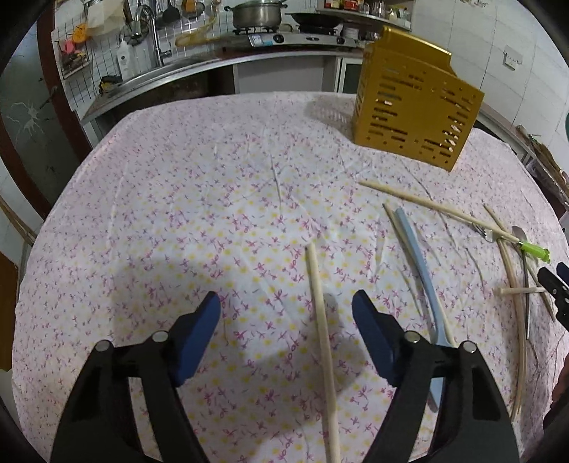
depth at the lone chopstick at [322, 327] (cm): 13
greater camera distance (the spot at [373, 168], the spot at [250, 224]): spot at [373, 168]
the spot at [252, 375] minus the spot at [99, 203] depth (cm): -7
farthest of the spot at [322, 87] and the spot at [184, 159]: spot at [322, 87]
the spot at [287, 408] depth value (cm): 10
